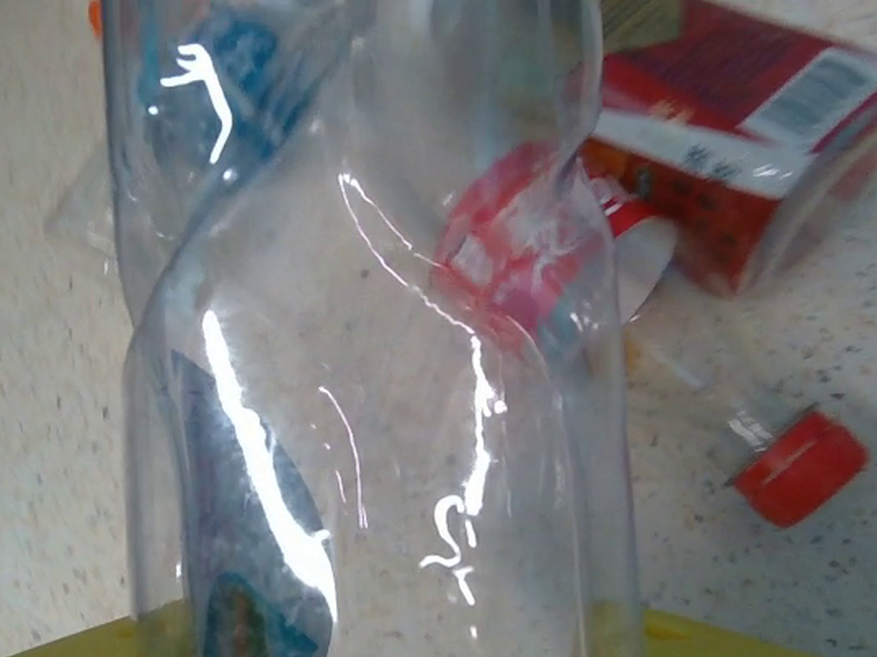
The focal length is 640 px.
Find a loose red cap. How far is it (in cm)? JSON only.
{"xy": [801, 466], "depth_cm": 15.5}
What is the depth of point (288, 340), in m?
0.265
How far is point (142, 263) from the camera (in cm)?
29.9
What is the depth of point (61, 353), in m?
0.297
